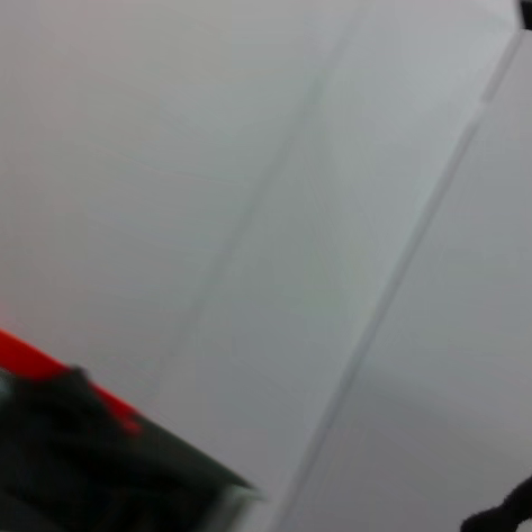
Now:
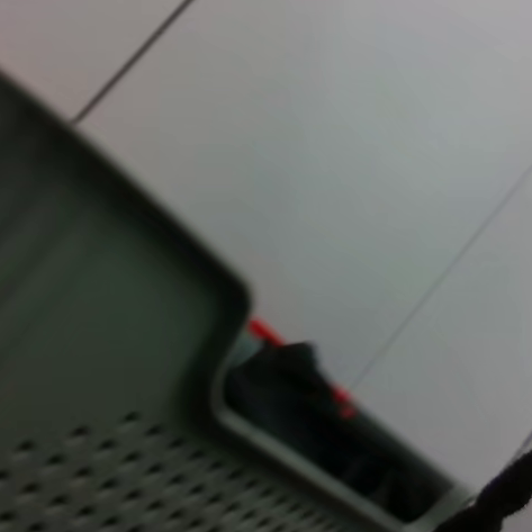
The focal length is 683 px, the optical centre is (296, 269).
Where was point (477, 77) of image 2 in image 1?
[202, 55]
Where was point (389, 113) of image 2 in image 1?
[113, 100]
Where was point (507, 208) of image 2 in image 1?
[258, 180]
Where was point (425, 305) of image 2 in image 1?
[193, 287]
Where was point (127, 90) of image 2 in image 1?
out of view
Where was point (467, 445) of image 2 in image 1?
[260, 410]
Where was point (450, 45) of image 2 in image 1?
[166, 25]
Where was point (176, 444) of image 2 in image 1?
out of view
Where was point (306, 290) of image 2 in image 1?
[55, 297]
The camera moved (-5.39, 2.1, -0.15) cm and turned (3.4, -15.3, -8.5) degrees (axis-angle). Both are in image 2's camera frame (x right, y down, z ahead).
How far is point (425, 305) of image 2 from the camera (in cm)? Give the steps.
In image 1: (193, 287)
Lens distortion: small
With the camera's turn undone = (193, 287) rotated by (-3.4, 15.3, 8.5) degrees = (371, 326)
Shift in x = 371 - 425 = -54 px
Pixels from centre = 371 - 296 = 75 px
Depth = (focal length * move right - pixels from centre * move ahead) / shift = (683 * (-5.39) - 75 * (-0.15)) / (-54) = (-3681.37 - (-11.25)) / (-54) = -3670.12 / (-54) = 68.0 cm
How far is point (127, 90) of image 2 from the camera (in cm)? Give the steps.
In image 1: out of view, so can't triangulate
Estimated depth: about 45.4 cm
